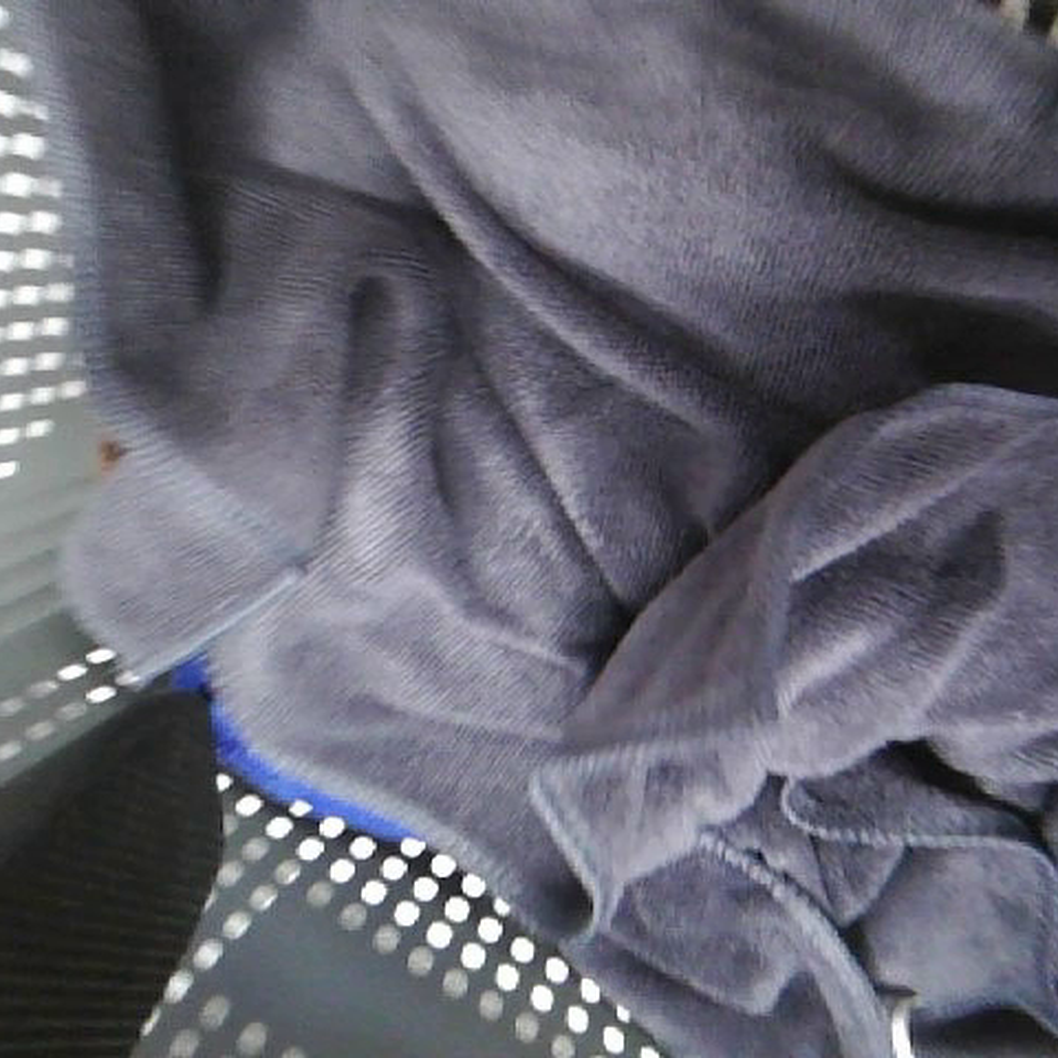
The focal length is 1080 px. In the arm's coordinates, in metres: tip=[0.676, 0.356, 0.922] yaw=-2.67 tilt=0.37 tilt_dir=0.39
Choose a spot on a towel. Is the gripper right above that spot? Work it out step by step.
Towel: at (715, 441)
Where the gripper would land: (784, 550)
Offset right in the image ≈ -0.023 m
Offset up in the image ≈ 0.005 m
Image right, in the arm's axes = (cos(yaw), sin(yaw)) = (cos(-2.67), sin(-2.67)) = (-0.891, -0.454)
Image up, in the arm's axes = (-sin(yaw), cos(yaw)) = (0.454, -0.891)
Move = offset right × image right + offset up × image up = -0.023 × (-0.891, -0.454) + 0.005 × (0.454, -0.891) = (0.023, 0.006) m
Goal = tip + move = (0.676, 0.356) + (0.023, 0.006) = (0.699, 0.362) m
Distance to move = √(0.023² + 0.006²) = 0.024 m
Lined up (within 0.02 m)? 0.024 ≥ 0.02, so no
